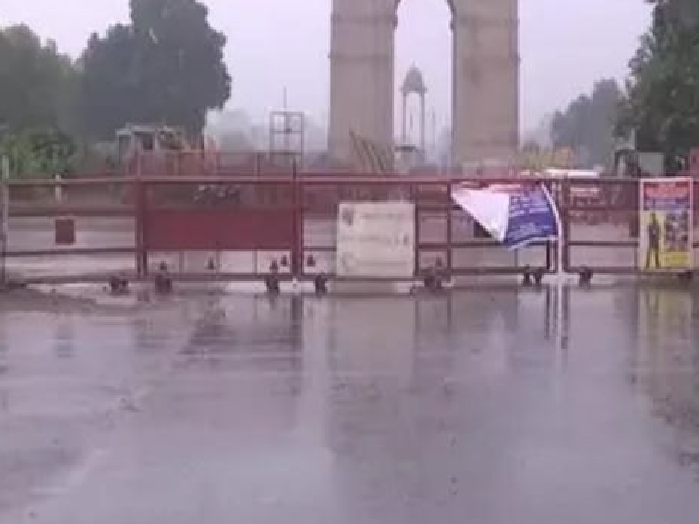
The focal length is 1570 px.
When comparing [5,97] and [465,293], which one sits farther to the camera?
[5,97]

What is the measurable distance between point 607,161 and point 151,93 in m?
24.7

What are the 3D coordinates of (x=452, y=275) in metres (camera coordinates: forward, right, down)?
(16.59, 1.09, 0.15)

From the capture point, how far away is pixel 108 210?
54.2 ft

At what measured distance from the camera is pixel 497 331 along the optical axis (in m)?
12.6

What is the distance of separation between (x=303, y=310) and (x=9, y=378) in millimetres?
4362

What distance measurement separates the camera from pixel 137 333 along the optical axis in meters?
12.7

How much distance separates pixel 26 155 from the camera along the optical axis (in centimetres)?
2505

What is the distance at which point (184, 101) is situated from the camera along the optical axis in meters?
59.0

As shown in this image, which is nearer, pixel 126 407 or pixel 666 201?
pixel 126 407

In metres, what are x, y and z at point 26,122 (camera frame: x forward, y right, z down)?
(31.85, -6.40, -2.80)

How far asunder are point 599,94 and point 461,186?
33.2 meters

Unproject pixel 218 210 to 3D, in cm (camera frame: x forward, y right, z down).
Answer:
(1654, -136, -54)

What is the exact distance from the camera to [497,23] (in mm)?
39776

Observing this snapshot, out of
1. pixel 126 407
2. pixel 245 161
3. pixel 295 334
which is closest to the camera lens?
pixel 126 407

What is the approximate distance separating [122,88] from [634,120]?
2532cm

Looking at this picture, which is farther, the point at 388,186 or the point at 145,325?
the point at 388,186

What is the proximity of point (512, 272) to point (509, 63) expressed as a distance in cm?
2434

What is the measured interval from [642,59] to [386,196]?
23029mm

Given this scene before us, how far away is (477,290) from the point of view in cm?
1589

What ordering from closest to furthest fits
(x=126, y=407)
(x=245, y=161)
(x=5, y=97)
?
(x=126, y=407) → (x=245, y=161) → (x=5, y=97)

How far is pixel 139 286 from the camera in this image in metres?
16.4

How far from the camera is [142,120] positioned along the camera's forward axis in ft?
176
